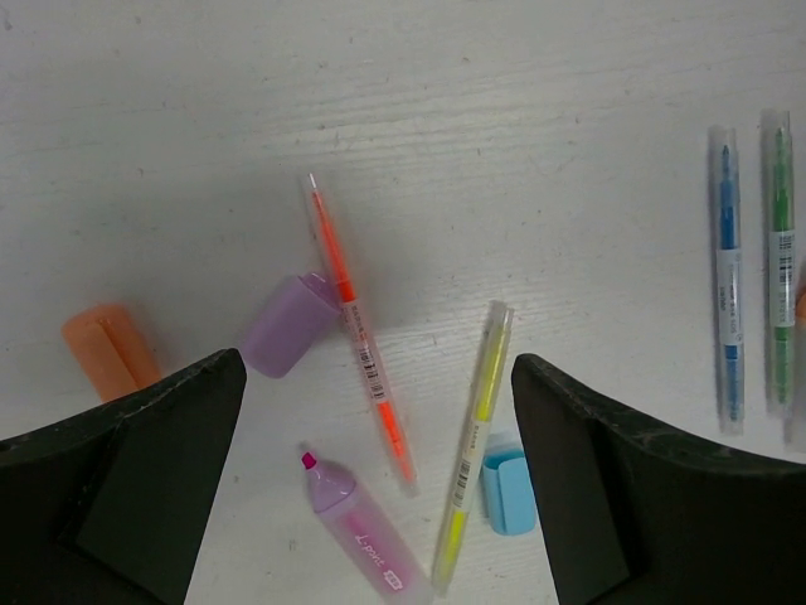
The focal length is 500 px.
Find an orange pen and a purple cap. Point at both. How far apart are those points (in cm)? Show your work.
Orange pen: at (368, 353), depth ≈ 21.5 cm
Purple cap: at (300, 311), depth ≈ 19.6 cm
Difference across the image ≈ 3.2 cm
Depth difference = 21.5 - 19.6 = 1.9 cm
Straight-line distance = sqrt(difference across the image^2 + depth difference^2) = sqrt(3.2^2 + 1.9^2) = 3.7 cm
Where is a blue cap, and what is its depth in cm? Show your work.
Position in the image: (505, 472)
Edges: (500, 449), (516, 535)
Size in the image = sqrt((516 - 500)^2 + (535 - 449)^2) = 87 px
Real size ≈ 4.1 cm
Distance from the camera = focal length * real size / size in the image = 500 * 4.1 / 87 = 23.6 cm
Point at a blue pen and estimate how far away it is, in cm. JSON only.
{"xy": [723, 160], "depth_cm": 22.2}
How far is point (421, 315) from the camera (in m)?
0.221
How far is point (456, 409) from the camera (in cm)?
23.4
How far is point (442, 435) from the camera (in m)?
0.237
